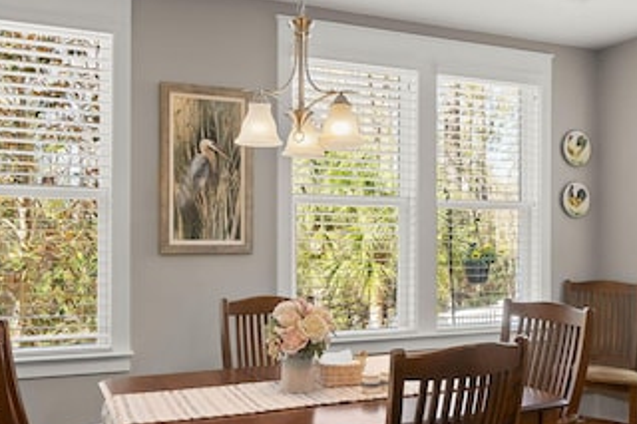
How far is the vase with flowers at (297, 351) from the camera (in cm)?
234.8
